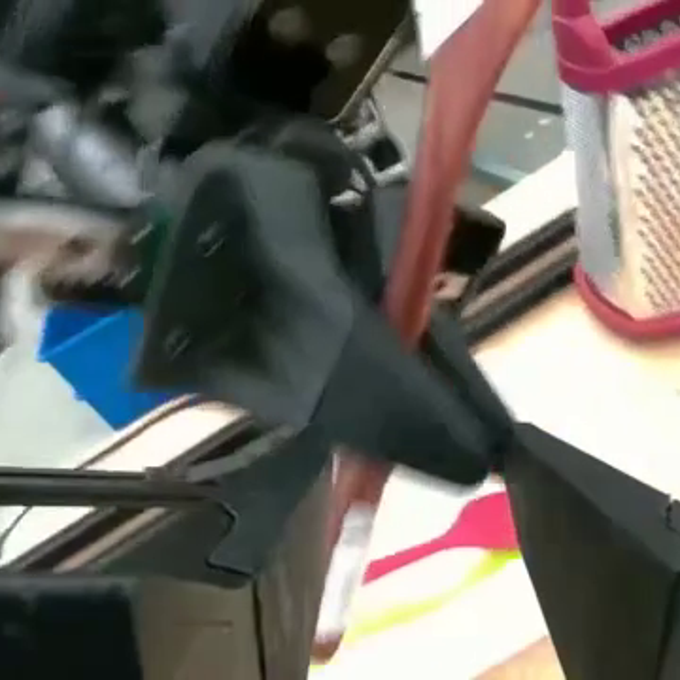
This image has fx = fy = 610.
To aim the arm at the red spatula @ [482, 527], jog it 2.4 inches right and 6.4 inches down.
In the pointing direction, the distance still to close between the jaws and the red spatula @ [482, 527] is 7.5 inches.
